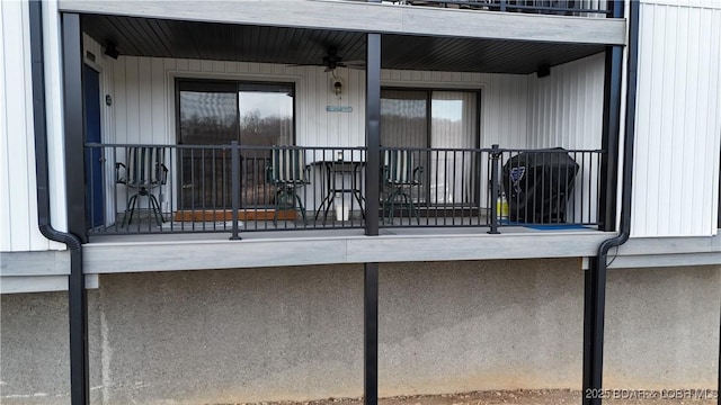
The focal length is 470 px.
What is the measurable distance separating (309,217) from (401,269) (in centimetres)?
143

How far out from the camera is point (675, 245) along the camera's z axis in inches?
203

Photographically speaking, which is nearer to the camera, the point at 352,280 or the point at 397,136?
the point at 352,280

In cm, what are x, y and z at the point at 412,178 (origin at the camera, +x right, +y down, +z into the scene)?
(66, -31, 597)

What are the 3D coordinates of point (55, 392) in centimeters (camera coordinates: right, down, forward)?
(-325, 203, 506)

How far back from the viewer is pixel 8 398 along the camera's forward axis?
16.4ft

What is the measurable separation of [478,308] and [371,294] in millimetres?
2049

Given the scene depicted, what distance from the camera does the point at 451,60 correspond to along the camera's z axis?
5.98 meters

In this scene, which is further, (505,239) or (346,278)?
(346,278)

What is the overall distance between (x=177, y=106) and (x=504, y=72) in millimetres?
4564

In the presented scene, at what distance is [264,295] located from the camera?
552 cm

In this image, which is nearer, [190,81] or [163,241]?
[163,241]

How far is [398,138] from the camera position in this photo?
22.8 ft

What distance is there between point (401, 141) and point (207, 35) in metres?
3.09

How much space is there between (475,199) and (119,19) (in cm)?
499

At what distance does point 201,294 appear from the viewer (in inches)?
212

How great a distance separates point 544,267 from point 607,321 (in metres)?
1.12

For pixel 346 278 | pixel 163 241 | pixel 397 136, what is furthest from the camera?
pixel 397 136

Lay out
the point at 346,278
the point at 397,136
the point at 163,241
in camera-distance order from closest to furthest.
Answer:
the point at 163,241 < the point at 346,278 < the point at 397,136

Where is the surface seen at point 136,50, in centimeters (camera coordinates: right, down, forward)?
(-268, -183, 567)

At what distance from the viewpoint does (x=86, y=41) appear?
16.7 ft

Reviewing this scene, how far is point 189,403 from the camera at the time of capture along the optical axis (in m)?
5.50

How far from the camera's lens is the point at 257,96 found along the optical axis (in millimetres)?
6461
